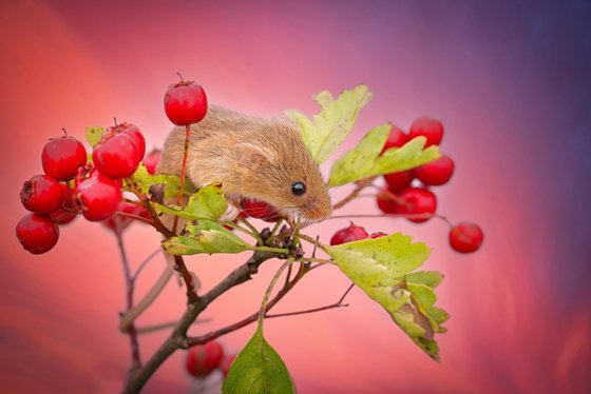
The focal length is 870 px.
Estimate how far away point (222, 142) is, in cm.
26.0
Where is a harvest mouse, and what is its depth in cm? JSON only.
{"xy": [250, 162], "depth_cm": 26.0}
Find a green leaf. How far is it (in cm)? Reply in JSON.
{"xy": [397, 283], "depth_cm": 18.8}
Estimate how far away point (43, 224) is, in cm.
20.0
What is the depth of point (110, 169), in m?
0.186
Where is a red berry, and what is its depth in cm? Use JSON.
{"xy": [96, 196], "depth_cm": 18.5}
